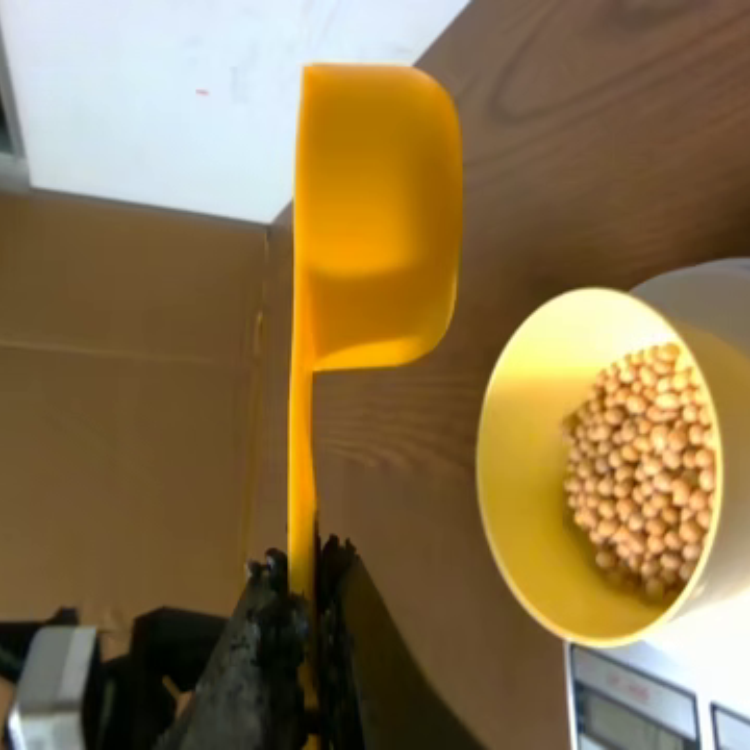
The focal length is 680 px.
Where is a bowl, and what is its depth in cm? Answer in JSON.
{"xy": [594, 323], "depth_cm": 24.6}
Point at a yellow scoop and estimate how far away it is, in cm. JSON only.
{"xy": [376, 207], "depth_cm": 11.0}
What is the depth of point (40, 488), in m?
0.921
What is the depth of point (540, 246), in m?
0.396
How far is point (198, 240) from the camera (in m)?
1.024
